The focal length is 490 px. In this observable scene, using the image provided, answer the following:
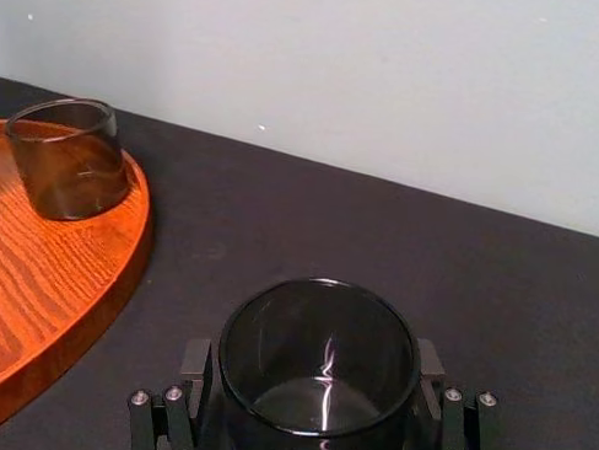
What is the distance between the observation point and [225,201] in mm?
345

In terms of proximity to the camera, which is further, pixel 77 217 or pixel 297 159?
pixel 297 159

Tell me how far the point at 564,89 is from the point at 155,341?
274mm

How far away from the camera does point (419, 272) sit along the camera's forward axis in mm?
284

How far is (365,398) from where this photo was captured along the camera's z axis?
19.2cm

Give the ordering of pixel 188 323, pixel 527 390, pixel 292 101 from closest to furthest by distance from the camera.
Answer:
pixel 527 390
pixel 188 323
pixel 292 101

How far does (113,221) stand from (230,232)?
0.254 feet

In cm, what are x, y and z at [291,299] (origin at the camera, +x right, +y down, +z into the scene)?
(-0.3, 2.9, 18.8)

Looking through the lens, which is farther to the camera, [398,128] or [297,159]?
[297,159]

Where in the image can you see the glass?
(317,355)

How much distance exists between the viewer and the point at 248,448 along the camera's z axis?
0.16m

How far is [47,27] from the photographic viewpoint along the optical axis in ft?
1.60

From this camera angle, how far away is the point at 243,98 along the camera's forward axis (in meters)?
0.41

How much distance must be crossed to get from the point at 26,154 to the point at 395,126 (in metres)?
0.25

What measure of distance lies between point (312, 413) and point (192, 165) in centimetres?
25.1

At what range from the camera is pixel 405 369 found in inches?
6.74

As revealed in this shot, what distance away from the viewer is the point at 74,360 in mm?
226

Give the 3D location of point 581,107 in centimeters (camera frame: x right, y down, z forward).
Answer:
(17.0, -7.1, 28.9)
